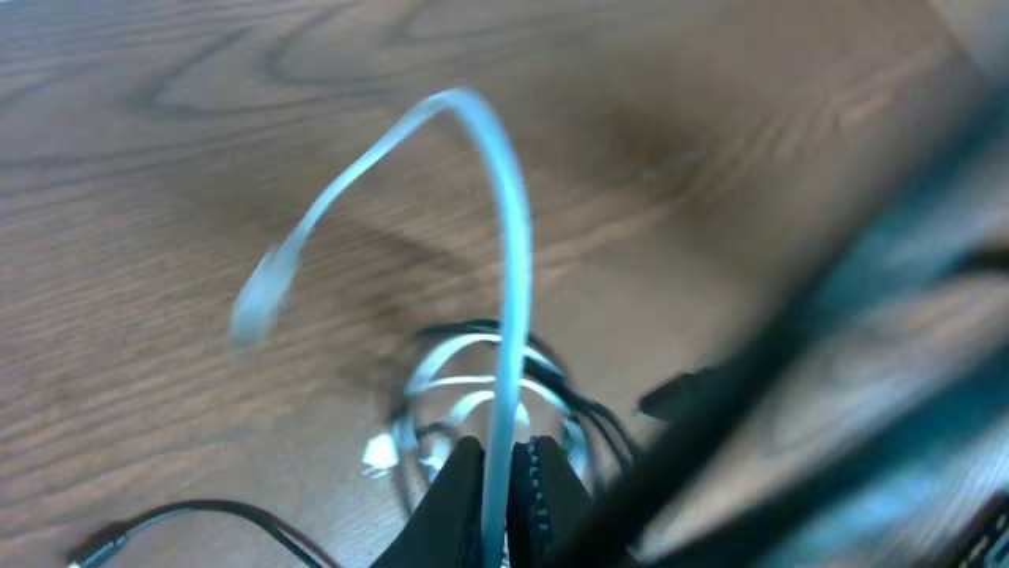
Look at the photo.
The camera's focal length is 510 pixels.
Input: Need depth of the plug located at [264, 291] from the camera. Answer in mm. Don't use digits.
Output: three hundred fifty-seven millimetres
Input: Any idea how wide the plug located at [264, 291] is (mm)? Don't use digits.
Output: twenty-eight millimetres
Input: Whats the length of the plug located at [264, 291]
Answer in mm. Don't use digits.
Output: seventy-four millimetres
